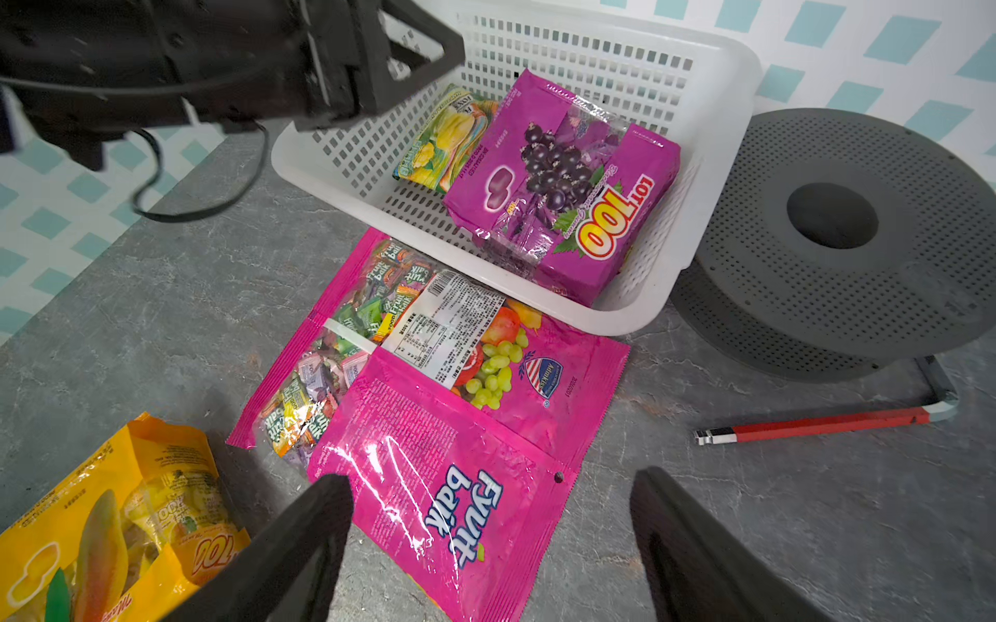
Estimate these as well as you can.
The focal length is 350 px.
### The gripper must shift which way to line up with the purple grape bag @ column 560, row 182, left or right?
Right.

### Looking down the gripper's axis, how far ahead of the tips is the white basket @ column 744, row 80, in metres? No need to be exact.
0.25 metres.

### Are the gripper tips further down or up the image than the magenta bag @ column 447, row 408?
Down.

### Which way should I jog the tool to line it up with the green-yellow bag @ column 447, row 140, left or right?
Left.

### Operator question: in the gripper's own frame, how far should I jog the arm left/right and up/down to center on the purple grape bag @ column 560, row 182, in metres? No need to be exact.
Right 0.05 metres and up 0.04 metres.

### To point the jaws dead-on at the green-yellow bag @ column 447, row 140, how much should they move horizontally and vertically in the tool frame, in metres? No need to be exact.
Left 0.05 metres and up 0.06 metres.

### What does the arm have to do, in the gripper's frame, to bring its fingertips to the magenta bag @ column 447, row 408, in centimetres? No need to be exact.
Left 3 centimetres, down 10 centimetres and forward 14 centimetres.

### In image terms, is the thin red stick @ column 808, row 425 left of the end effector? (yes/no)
No.

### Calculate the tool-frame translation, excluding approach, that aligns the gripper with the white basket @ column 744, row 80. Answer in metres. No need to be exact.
Right 0.19 metres and up 0.11 metres.

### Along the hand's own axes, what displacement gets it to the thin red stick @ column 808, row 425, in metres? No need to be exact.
Right 0.23 metres, down 0.10 metres and forward 0.13 metres.

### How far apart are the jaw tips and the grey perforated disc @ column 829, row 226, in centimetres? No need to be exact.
34 centimetres.

